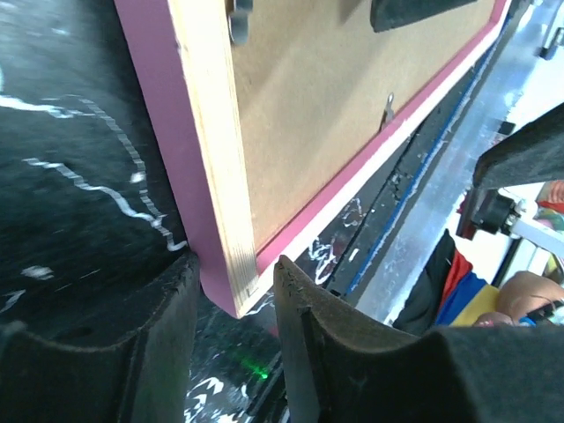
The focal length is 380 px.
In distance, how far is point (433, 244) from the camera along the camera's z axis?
2.693ft

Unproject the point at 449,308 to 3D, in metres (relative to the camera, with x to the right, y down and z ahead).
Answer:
(0.452, 0.265, 1.081)

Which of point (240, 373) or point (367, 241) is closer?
point (240, 373)

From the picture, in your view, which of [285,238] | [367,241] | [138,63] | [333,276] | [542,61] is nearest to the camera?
[138,63]

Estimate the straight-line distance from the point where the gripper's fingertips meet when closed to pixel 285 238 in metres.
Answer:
0.036

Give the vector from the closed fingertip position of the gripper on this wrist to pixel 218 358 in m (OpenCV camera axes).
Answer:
(-0.016, 0.062, 0.059)

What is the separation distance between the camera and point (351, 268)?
371 millimetres

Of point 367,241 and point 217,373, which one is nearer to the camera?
point 217,373

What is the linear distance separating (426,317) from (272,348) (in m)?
0.894

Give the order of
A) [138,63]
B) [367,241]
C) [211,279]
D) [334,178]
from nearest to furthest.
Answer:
[138,63] < [211,279] < [334,178] < [367,241]

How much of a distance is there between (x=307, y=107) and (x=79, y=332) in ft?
0.381

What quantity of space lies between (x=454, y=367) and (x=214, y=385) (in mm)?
213

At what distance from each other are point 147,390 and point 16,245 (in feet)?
0.166

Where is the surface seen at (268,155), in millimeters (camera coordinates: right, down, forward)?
(-5, -21, 144)

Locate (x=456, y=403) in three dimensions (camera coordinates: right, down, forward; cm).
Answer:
(1.4, 1.6, 3.2)

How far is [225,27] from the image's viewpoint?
0.085 meters

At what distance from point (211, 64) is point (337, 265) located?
0.265m

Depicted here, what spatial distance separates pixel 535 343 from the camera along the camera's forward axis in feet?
0.114

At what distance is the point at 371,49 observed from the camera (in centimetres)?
17.9

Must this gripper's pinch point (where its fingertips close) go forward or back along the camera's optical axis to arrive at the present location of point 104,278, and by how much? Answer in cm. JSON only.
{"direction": "back", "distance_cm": 3.5}

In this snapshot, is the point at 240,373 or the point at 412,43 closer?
the point at 412,43

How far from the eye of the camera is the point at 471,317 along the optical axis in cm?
105.4

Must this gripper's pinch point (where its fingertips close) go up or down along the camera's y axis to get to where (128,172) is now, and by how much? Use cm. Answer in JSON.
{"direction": "up", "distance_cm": 3.0}

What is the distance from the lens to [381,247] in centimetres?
41.6

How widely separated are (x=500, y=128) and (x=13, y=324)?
96.8cm

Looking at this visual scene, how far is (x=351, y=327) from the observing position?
0.080 m

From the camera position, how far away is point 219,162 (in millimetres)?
102
